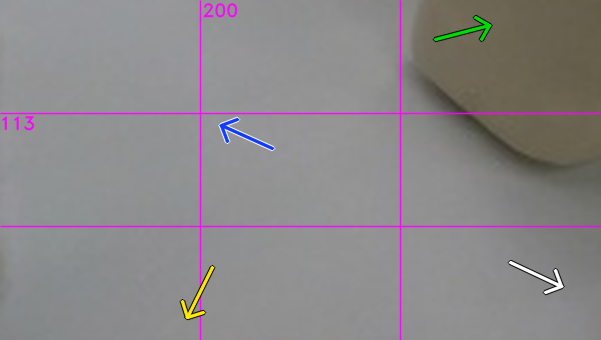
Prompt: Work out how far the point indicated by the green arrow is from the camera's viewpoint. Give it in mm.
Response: 241

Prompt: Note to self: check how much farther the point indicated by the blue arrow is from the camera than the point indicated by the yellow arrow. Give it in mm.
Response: 58

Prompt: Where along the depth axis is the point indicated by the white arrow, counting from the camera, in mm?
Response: 220

